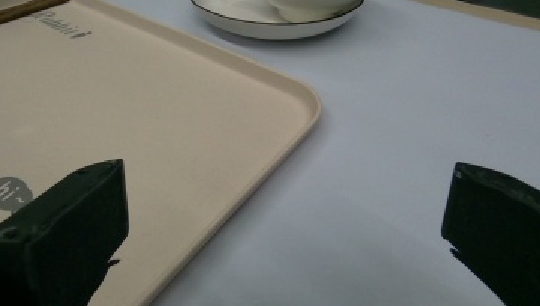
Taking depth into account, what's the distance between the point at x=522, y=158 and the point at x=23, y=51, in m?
0.405 metres
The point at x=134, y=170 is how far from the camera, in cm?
19.5 centimetres
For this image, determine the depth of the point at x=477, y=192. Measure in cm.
8.3 centimetres
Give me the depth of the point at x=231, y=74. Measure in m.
0.265 metres
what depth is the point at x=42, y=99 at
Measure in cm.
23.8 centimetres
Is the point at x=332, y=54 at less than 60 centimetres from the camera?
Yes
